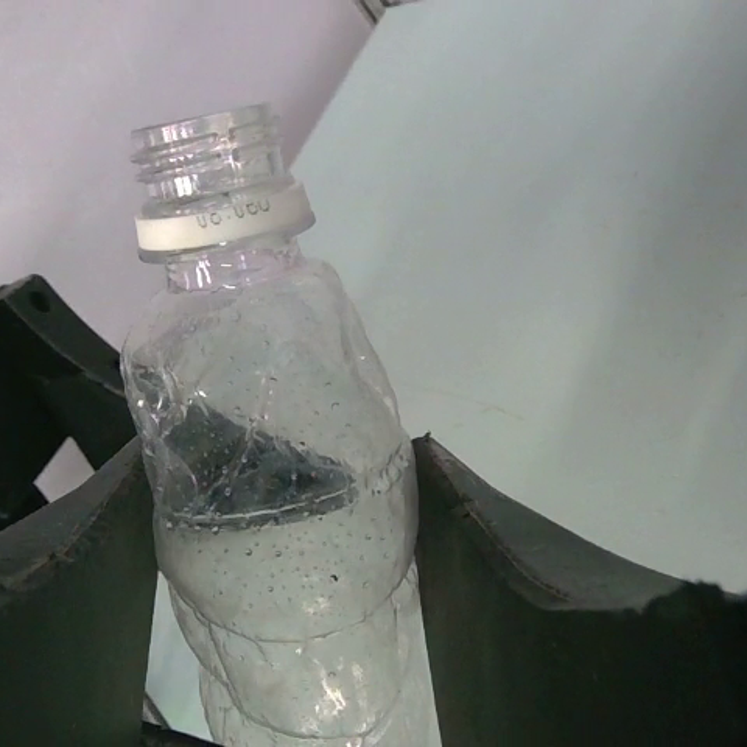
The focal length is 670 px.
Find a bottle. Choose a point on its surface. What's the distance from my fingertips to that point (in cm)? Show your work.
Where the fingertips would meet: pixel (288, 455), depth ≈ 14.9 cm
Bottle: pixel (279, 462), depth ≈ 11.0 cm
Forward = object depth − fingertip depth = 11.0 − 14.9 = -3.9 cm
Right of the fingertips ≈ -0.1 cm
Down from the fingertips ≈ -0.3 cm
Total distance = √(forward² + right² + down²) = √((-3.9)² + (-0.1)² + (-0.3)²) = 3.9 cm
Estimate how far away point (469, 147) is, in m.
0.56
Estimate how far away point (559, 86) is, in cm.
52.3
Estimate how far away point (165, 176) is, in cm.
11.1
